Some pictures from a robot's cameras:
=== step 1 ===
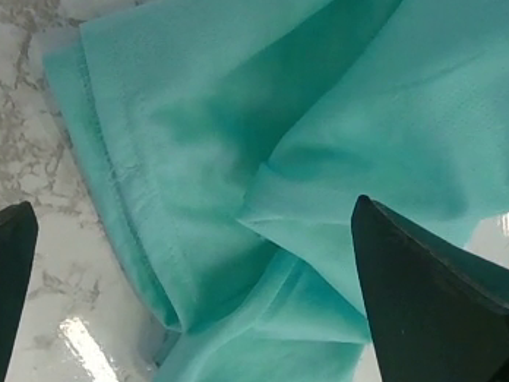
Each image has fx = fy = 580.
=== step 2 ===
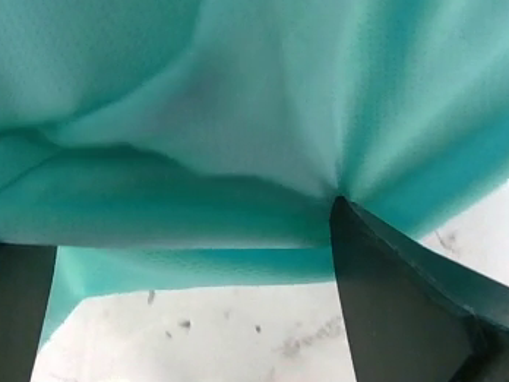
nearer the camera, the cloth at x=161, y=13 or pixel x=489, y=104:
The cloth at x=161, y=13
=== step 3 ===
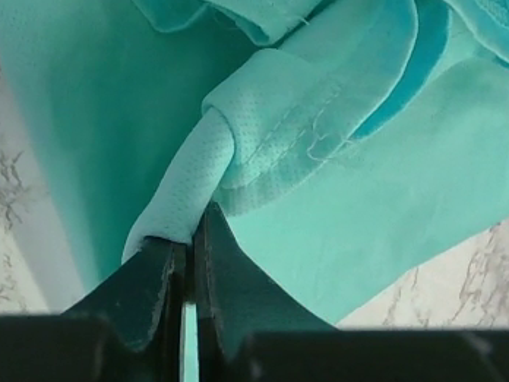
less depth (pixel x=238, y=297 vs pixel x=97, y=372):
Pixel x=97, y=372
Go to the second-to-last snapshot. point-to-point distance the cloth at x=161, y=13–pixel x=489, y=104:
8.0 centimetres
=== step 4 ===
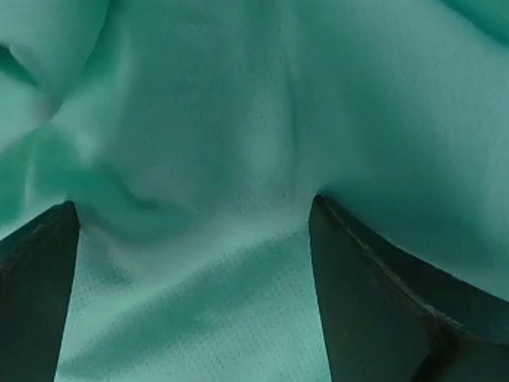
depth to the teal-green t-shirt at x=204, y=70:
12.4 centimetres
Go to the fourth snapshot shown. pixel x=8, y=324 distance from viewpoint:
9.4 centimetres
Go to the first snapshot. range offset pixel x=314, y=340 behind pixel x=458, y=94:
8.3 centimetres
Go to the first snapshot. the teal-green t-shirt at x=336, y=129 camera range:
19.3 centimetres
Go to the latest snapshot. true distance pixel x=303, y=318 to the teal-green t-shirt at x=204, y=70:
6.4 centimetres
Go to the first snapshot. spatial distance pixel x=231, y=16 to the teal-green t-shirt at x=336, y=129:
5.1 centimetres
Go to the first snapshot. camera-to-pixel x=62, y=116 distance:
19.1 centimetres
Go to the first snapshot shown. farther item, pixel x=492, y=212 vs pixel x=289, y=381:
Pixel x=289, y=381
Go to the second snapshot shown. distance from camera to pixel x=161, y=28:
11.7 centimetres
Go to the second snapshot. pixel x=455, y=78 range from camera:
13.2 centimetres
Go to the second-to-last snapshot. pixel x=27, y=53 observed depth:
15.3 centimetres
